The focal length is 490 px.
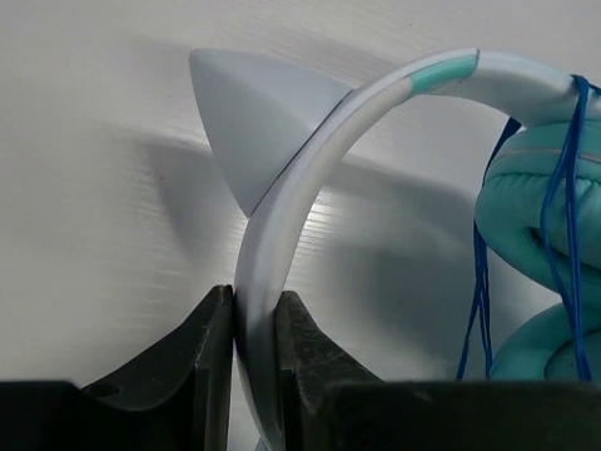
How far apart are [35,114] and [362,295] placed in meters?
0.144

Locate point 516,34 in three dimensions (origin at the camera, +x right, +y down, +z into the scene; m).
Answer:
(0.114, -0.101, 0.268)

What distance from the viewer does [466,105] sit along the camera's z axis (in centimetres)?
24.7

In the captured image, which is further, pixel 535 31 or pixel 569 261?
pixel 535 31

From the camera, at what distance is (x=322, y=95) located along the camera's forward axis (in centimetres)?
13.4

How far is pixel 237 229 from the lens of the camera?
192mm

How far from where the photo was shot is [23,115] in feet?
0.552

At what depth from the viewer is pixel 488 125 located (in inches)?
9.87

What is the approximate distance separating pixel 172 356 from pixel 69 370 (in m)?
0.093

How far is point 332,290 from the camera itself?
0.204 m

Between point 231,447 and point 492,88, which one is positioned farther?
point 231,447

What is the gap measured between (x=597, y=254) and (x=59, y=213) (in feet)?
0.576

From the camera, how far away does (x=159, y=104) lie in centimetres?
18.8

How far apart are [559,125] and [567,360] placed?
0.083 m

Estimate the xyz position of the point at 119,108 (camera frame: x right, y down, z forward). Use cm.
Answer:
(-6.8, -4.4, 18.2)

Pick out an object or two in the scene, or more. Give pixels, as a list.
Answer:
- blue cable [572,201]

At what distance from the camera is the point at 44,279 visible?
162mm

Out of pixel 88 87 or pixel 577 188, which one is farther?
pixel 88 87
